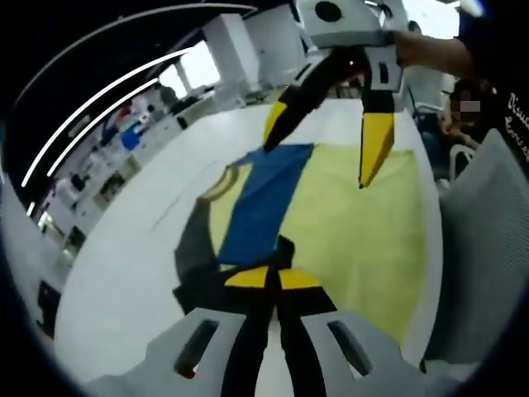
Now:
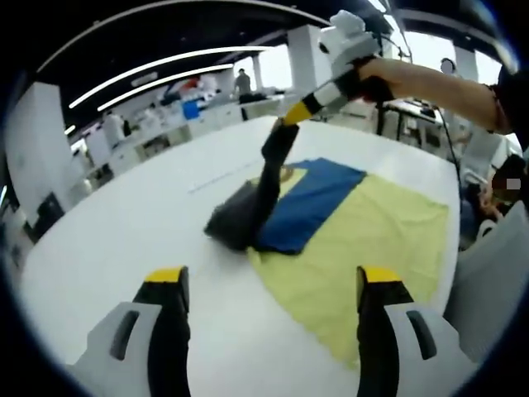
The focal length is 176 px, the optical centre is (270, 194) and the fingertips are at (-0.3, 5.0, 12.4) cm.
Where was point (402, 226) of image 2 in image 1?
[369, 188]
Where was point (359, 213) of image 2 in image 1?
[319, 191]
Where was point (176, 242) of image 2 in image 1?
[156, 286]
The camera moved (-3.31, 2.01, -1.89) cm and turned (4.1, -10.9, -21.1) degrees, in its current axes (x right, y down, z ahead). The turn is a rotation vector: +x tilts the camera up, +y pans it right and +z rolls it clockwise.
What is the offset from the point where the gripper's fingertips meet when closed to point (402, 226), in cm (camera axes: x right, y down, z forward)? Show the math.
In image 1: (369, 188)
Lens distortion: too large to triangulate
Estimated depth ≈ 24.7 cm
Right of the camera ≈ 23.5 cm
Down from the camera ≈ 5.7 cm
From the fingertips = (right, down, depth) - fingertips = (23.5, 5.7, 24.7) - (-0.3, 5.0, 12.4) = (23.8, 0.7, 12.3) cm
Between the fingers? no
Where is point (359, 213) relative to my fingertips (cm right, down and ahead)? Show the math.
In image 1: (319, 191)
Lens distortion: too large to triangulate
Estimated depth ≈ 29.3 cm
Right of the camera ≈ 16.4 cm
Down from the camera ≈ 3.5 cm
From the fingertips = (right, down, depth) - fingertips = (16.4, 3.5, 29.3) - (-0.3, 5.0, 12.4) = (16.7, -1.5, 16.9) cm
Between the fingers? no
